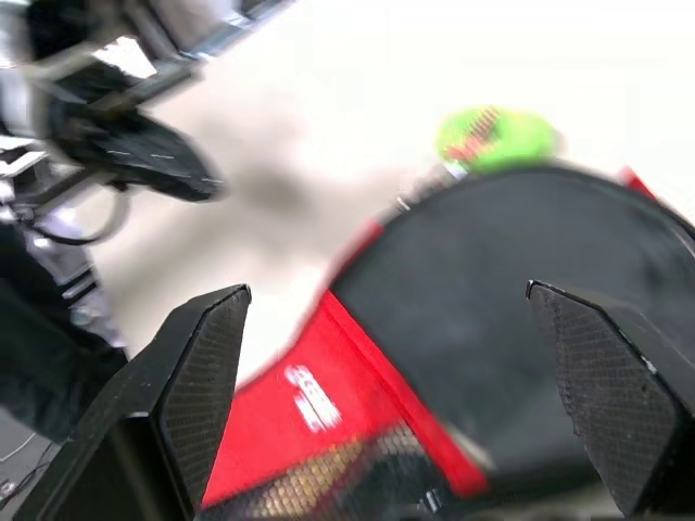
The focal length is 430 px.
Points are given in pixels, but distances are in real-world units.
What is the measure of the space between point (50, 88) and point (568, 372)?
251mm

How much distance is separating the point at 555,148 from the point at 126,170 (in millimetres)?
249

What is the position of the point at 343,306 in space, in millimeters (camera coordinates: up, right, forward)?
(-26, 1, 235)

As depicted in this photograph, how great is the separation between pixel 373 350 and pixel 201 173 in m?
0.124

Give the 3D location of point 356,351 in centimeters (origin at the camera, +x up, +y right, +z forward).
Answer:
(-4.7, 0.8, 21.9)

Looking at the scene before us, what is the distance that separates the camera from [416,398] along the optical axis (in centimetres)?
19.5

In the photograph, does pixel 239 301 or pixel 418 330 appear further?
pixel 418 330

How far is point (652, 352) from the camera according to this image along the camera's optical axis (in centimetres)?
6.6

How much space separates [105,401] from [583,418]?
3.37 inches

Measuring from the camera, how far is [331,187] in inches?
13.23

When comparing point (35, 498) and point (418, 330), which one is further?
point (418, 330)

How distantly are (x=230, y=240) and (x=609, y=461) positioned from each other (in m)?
0.303

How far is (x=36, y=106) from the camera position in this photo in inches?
8.42

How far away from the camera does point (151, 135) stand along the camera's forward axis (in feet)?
0.716

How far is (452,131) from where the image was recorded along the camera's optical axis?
0.988 feet

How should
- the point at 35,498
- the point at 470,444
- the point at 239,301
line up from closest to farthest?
the point at 35,498 < the point at 239,301 < the point at 470,444

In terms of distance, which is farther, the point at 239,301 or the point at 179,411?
the point at 239,301

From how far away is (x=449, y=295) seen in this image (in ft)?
0.717

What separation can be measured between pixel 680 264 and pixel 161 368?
21.5 centimetres

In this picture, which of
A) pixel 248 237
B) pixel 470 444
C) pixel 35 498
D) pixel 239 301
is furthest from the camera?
pixel 248 237

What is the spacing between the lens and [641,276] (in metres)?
0.190

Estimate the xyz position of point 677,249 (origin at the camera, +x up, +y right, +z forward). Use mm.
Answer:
(5, 151, 189)

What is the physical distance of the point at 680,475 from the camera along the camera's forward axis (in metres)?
0.061
